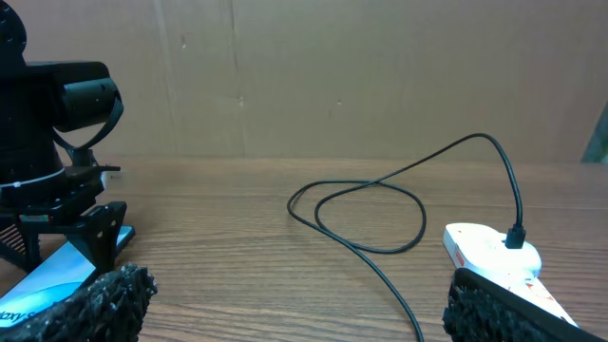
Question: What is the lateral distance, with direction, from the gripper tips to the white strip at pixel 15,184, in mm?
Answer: 264 millimetres left

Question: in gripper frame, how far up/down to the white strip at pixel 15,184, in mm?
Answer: 58 millimetres down

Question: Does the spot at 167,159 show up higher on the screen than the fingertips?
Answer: yes

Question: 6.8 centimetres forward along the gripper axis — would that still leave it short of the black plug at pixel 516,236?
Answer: yes

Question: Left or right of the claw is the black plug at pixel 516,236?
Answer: right

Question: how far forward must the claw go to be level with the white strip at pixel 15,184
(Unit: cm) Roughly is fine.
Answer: about 18 centimetres

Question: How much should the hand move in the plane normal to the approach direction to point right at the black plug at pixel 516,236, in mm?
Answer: 205 millimetres right; 108 millimetres down

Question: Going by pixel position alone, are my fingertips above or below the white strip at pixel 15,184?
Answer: below

